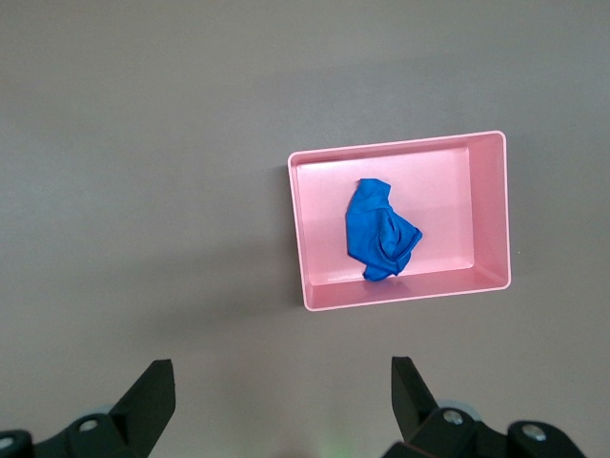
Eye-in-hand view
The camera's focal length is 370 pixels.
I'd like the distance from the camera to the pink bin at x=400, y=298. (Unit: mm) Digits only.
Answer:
570
